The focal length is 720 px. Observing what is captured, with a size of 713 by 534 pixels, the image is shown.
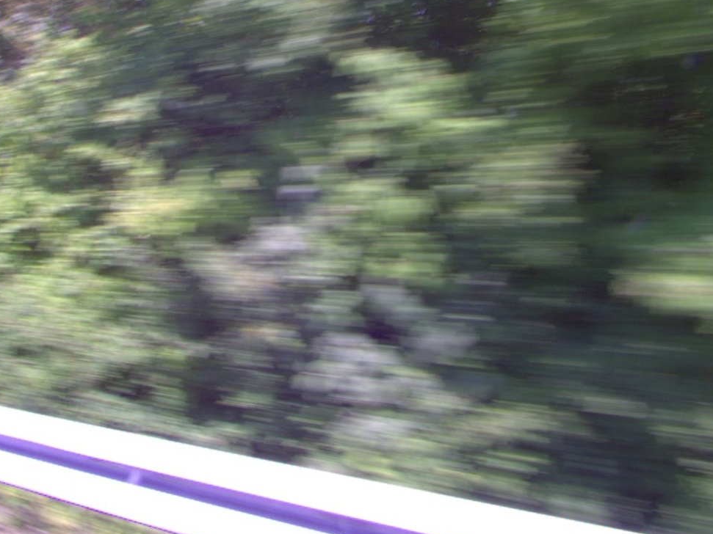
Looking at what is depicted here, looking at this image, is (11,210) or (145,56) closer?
(145,56)

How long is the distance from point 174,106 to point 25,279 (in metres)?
1.58

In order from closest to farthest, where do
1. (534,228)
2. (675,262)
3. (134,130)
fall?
(675,262)
(534,228)
(134,130)

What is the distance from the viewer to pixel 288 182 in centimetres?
357

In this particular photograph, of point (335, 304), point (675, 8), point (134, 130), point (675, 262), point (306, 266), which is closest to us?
point (675, 8)

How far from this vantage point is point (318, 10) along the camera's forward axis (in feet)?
9.24

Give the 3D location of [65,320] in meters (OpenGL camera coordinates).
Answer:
(-1.38, -0.25, -3.29)

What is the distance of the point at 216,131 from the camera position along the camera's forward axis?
173 inches

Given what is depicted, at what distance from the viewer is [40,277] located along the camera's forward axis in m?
4.48

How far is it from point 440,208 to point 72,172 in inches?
95.2

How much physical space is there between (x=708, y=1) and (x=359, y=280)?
170 cm

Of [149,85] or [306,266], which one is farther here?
[149,85]

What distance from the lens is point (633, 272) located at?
3.09m

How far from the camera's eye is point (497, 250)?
3.09 meters

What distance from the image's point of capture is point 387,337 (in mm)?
5134

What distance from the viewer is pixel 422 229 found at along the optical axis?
3.01 meters

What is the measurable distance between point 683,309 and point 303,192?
1.54 m

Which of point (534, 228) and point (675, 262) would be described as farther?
point (534, 228)

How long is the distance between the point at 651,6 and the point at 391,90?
49.6 inches

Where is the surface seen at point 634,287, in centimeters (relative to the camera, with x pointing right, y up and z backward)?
(112, -7, -318)

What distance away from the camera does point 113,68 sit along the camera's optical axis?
4.23m

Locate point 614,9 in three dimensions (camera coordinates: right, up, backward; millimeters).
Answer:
(799, 785, -2386)

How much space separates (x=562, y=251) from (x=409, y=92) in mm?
914
